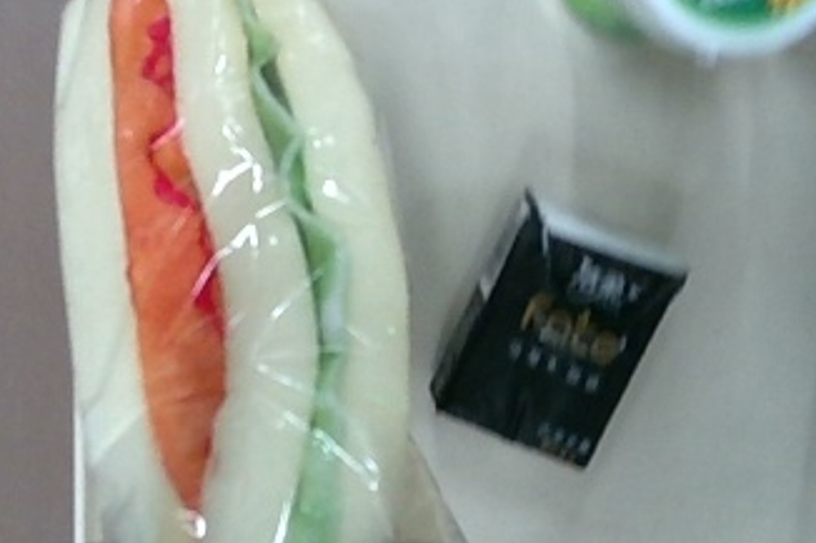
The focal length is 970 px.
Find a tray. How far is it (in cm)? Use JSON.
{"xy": [774, 391], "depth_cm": 32.5}
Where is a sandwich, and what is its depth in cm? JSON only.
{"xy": [229, 316], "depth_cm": 13.5}
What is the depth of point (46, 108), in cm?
30.9
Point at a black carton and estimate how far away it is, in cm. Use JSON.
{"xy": [556, 329], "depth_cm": 29.1}
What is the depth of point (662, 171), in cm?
31.2
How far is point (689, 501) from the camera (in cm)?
33.1
